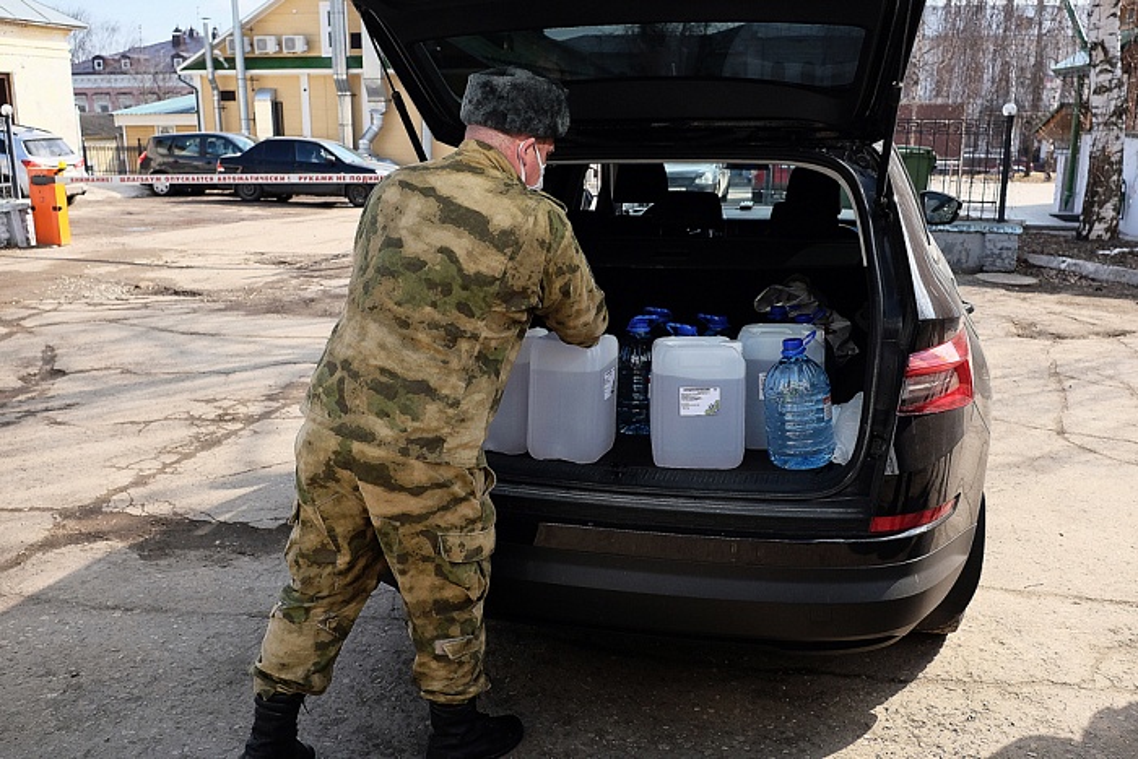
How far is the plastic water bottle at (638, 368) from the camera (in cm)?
357.6
